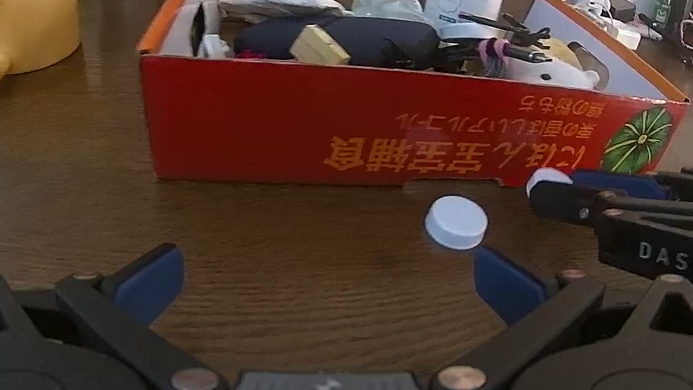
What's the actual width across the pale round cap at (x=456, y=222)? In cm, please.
Roughly 3.0 centimeters.
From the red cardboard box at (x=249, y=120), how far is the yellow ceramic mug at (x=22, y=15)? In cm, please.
Roughly 21.8 centimeters.
